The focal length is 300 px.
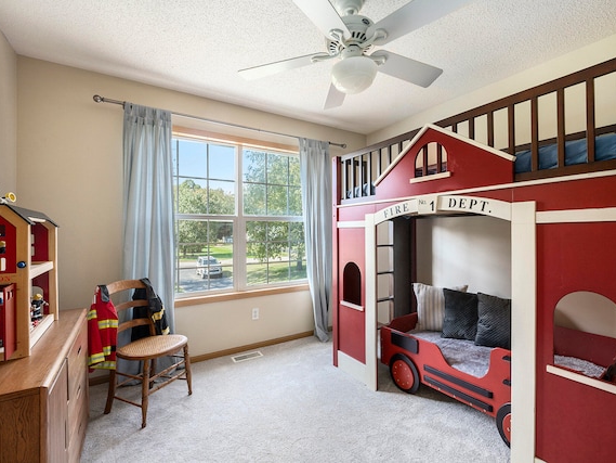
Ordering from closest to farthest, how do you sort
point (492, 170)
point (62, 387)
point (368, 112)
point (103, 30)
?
1. point (62, 387)
2. point (492, 170)
3. point (103, 30)
4. point (368, 112)

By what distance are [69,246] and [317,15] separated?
2571 millimetres

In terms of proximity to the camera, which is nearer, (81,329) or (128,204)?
(81,329)

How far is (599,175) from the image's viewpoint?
1309 millimetres

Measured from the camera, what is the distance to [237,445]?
1838mm

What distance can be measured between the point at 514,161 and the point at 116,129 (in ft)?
10.1

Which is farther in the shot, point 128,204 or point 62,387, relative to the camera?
point 128,204

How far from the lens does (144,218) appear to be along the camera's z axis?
8.78ft

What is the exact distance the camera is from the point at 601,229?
4.30 feet

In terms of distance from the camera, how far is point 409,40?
2.12 meters

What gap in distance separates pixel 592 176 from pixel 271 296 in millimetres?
2919

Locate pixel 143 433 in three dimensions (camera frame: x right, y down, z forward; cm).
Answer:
(-106, 131, 196)

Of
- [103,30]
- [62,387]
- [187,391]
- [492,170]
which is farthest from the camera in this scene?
[187,391]

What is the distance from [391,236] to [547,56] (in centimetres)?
209

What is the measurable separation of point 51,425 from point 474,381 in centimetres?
221

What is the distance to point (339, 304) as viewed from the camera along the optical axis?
114 inches

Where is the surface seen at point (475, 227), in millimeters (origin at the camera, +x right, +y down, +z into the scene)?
(1681, -43, 2920)

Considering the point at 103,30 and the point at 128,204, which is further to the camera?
the point at 128,204

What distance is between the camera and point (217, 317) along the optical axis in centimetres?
313

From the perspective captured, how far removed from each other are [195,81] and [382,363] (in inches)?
122

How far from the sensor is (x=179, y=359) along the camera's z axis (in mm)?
2861

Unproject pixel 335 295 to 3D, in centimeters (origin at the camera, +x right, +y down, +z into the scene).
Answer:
(27, 63, 293)

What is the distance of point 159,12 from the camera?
1.89 meters
